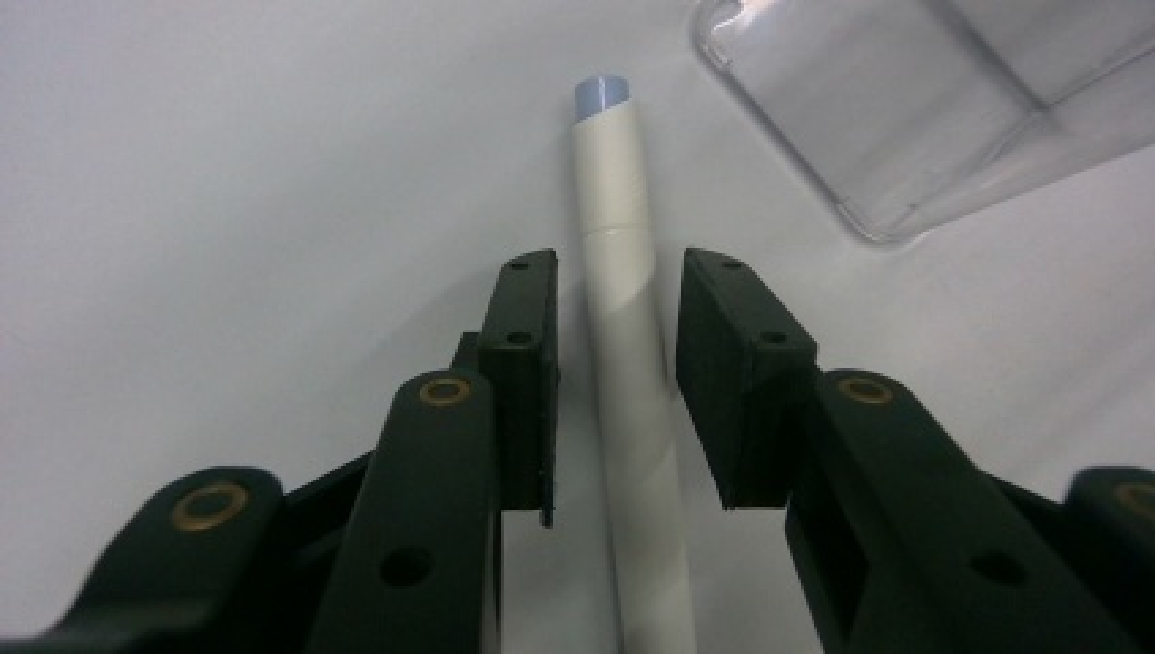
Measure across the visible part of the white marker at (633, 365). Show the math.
Actual span ≈ 1.1 cm
Opposite edges: (595, 369), (663, 363)
Apparent span = √((663 - 595)² + (369 - 363)²) = 68 px
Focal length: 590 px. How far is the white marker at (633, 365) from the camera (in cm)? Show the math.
Distance from the camera = focal length × actual span / apparent span = 590 × 1.1 / 68 = 9.5 cm
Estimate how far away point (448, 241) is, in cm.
11.8
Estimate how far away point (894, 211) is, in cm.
11.5
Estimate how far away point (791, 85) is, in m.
0.118
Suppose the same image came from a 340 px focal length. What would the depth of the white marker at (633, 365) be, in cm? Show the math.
Distance from the camera = focal length × actual span / apparent span = 340 × 1.1 / 68 = 5.5 cm
